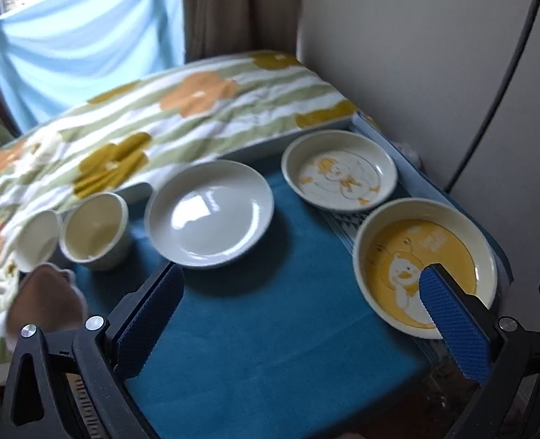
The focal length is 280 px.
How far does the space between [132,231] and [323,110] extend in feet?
2.315

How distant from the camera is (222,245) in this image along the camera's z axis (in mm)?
374

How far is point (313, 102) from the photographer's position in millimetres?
887

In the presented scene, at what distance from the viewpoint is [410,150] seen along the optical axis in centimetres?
84.6

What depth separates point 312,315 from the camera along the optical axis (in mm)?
317

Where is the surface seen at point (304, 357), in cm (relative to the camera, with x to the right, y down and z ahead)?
(3.4, 15.7, 28.8)

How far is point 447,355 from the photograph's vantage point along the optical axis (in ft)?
0.862

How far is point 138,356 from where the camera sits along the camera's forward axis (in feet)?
0.248

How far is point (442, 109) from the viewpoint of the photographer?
651 millimetres

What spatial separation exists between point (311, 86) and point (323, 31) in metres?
0.354

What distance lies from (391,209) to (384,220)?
0.70 inches

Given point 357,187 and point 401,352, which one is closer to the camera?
point 401,352

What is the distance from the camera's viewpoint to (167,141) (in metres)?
0.807

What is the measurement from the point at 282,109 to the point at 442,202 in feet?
2.203

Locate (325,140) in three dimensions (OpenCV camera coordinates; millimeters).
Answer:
(95, -135, 463)

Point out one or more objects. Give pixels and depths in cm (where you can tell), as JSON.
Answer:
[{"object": "blue cloth", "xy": [258, 343], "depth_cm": 30.1}, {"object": "yellow duck plate", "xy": [423, 265]}, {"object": "black curved pole", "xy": [511, 69], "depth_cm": 30.9}, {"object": "wall", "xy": [439, 43], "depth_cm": 55.1}, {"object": "flowered quilt", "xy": [131, 134], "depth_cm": 83.6}, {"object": "smaller cream duck plate", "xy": [339, 170], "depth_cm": 44.4}]

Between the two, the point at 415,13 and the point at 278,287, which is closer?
the point at 278,287

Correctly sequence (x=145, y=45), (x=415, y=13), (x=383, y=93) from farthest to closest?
1. (x=145, y=45)
2. (x=383, y=93)
3. (x=415, y=13)
